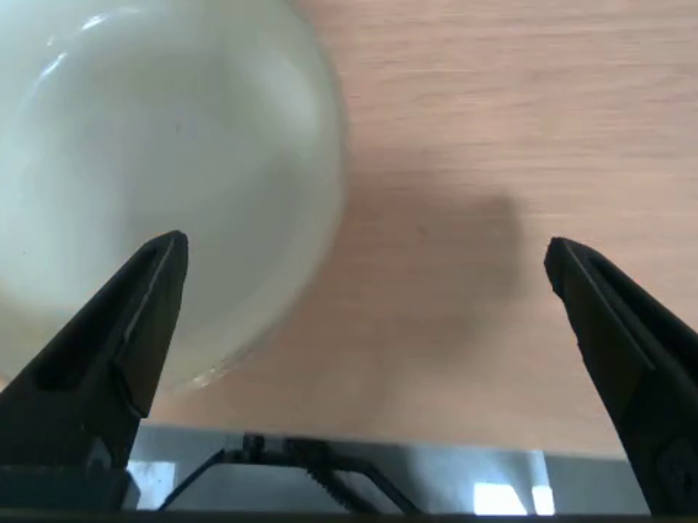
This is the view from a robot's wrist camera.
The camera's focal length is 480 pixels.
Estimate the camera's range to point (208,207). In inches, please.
6.6 inches
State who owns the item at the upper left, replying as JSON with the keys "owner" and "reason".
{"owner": null, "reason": "The photo can't show who owns it."}
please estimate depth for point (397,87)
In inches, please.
6.5 inches
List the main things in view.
Bowl, wooden surface, two black gripper fingers, black cable
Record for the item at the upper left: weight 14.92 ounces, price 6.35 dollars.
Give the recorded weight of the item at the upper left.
14.92 ounces
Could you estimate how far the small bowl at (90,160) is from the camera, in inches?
6.9 inches
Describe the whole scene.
A shiny, off-white bowl sits on a light wooden surface, partly cut off at the upper left. Two black gripper fingers reach in from the left and right sides. Beyond the surface's edge, at the bottom, there is a black cable against a grey area with bright reflections.
